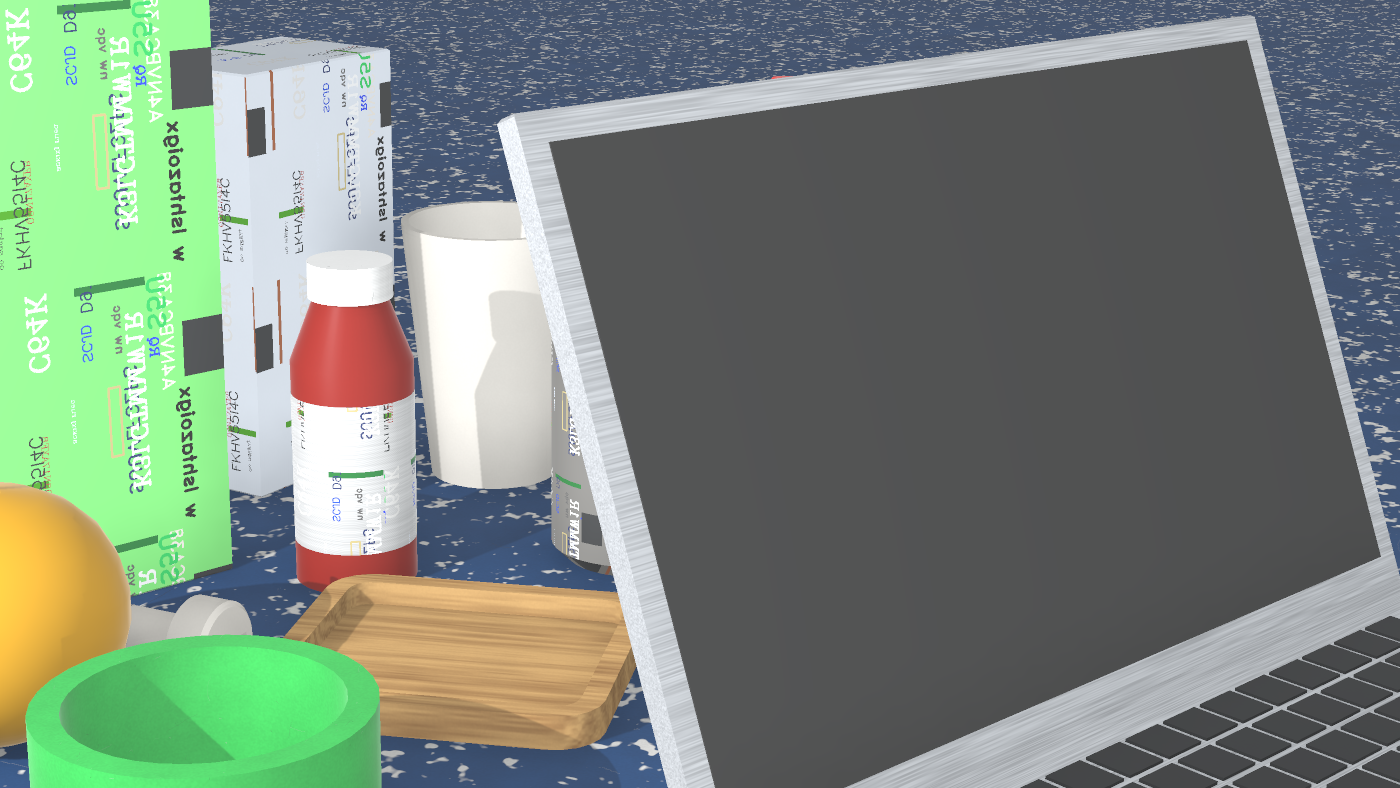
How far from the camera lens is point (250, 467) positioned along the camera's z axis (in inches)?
36.40

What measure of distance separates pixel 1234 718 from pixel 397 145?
1.044m

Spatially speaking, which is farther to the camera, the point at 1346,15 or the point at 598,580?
the point at 1346,15

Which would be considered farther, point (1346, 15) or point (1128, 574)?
point (1346, 15)

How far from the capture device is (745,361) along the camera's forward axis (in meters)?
0.647

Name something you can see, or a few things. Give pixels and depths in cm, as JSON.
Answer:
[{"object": "tray", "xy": [480, 657], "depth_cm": 77.0}]

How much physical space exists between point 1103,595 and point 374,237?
37.2cm

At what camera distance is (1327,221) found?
4.798 feet

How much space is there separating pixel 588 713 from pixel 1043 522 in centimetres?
15.1

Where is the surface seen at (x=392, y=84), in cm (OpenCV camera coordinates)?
(-25.1, -25.3, 189.9)

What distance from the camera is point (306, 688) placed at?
2.157 feet

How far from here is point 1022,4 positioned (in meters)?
2.478

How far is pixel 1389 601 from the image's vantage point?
810mm

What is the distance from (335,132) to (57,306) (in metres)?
0.182

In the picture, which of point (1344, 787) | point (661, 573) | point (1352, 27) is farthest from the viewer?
point (1352, 27)

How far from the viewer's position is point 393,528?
2.718 feet

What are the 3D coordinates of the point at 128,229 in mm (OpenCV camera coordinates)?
(-194, -56, 789)

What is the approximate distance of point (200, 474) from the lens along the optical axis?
2.727 ft
